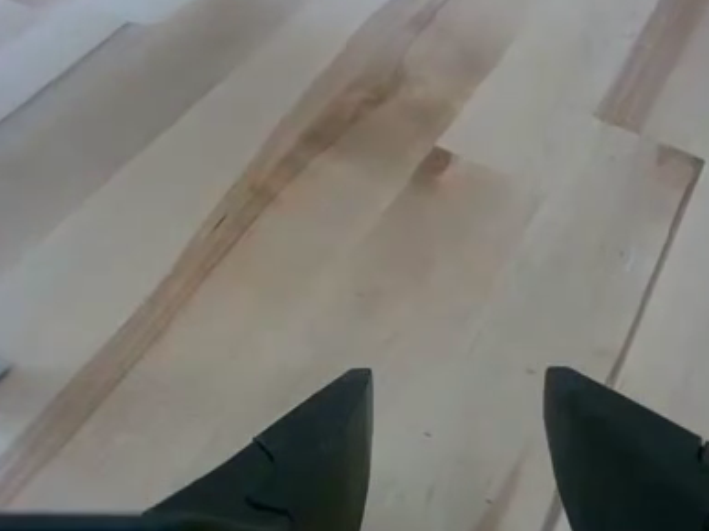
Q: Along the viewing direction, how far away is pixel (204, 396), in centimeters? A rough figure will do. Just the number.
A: 16
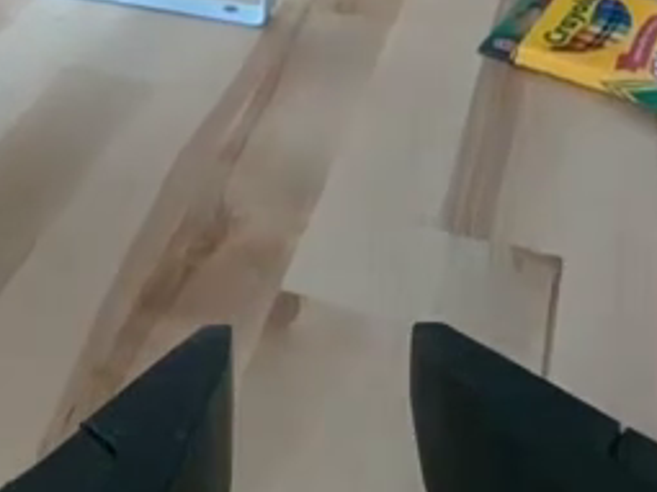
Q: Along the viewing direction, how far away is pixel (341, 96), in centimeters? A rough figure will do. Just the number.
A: 35
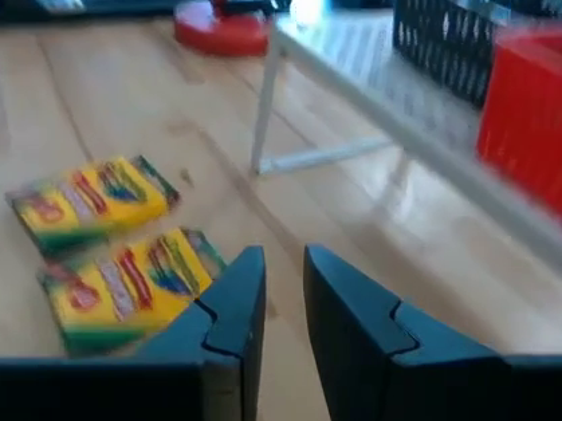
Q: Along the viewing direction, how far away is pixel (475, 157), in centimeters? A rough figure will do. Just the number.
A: 22
